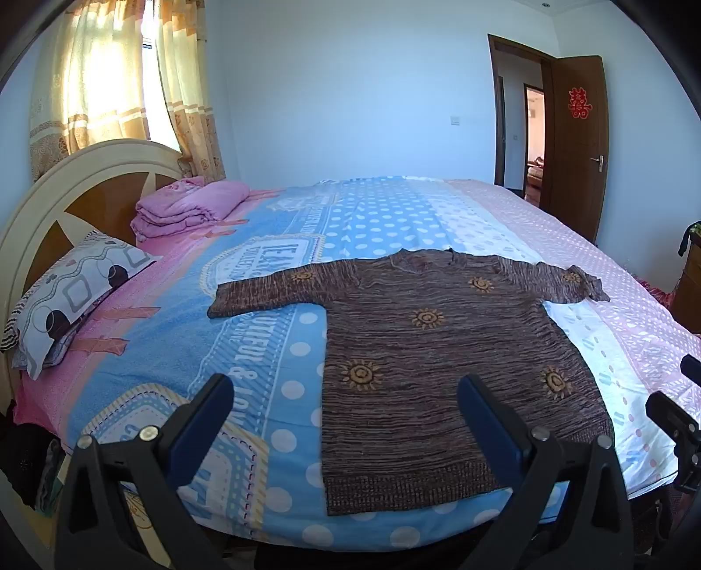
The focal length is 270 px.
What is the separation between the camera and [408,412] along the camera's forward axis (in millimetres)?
280

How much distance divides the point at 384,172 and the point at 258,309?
6.956ft

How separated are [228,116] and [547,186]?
3.29m

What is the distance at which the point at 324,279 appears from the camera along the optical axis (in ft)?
1.77

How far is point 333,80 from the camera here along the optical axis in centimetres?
173.4

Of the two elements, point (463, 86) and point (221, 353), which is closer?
point (221, 353)

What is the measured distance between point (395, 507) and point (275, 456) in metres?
0.14

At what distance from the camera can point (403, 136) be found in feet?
6.50

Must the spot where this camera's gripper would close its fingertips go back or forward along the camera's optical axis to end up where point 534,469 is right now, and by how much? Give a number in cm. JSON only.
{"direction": "back", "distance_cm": 8.5}

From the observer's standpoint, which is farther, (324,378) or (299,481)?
(324,378)

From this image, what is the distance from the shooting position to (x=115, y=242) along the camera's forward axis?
61.6cm

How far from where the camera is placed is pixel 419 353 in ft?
1.16

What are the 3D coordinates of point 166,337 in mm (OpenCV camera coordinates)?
(-322, 70, 409)

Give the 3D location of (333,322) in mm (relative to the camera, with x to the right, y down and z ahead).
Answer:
(-14, 37, 423)

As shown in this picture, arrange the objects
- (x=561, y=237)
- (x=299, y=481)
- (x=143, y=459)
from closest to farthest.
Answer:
(x=143, y=459) < (x=299, y=481) < (x=561, y=237)

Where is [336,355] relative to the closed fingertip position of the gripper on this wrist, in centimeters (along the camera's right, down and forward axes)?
(-0.8, 4.3, 23.1)

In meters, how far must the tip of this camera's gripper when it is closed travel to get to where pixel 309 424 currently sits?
0.19

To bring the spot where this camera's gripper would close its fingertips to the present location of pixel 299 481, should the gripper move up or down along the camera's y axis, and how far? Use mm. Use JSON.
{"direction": "down", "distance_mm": 156}

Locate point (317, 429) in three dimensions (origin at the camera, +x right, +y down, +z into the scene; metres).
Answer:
(-0.029, 0.147, 0.278)

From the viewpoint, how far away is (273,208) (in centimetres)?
104.2

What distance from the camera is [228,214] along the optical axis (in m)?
1.07

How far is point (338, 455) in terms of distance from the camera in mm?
249

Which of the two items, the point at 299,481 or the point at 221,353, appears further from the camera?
the point at 221,353

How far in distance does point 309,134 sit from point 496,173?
1.79 metres

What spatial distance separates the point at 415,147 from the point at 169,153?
1921mm

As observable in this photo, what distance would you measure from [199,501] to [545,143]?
11.479 feet

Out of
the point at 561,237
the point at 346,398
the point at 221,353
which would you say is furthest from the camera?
the point at 561,237
